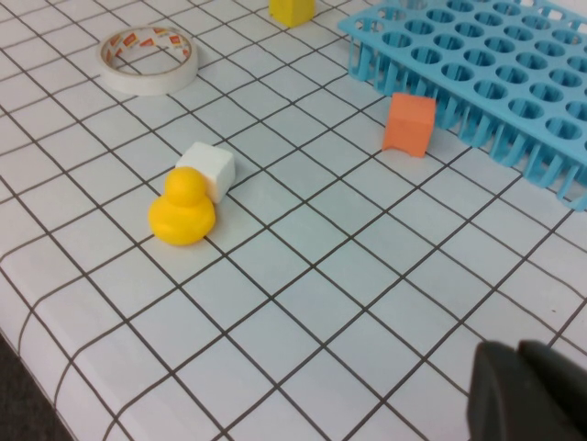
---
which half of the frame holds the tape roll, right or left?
left

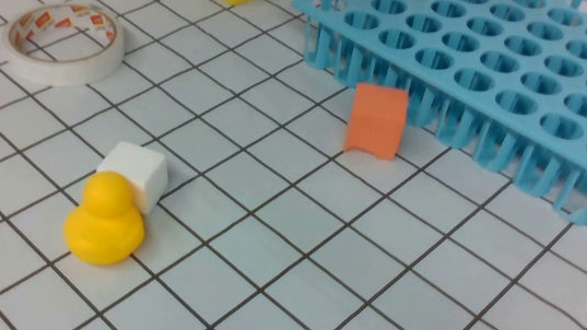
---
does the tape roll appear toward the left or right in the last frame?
left

